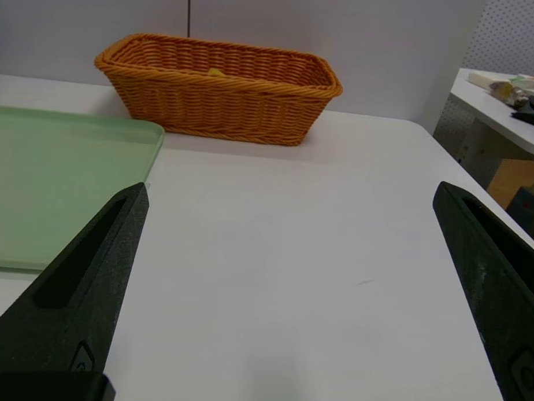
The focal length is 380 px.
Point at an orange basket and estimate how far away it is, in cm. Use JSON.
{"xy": [222, 90], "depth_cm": 42.5}
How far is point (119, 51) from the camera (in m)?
0.479
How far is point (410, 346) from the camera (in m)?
0.254
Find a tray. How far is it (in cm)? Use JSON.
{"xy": [3, 174], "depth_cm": 35.8}
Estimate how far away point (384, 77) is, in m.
0.603
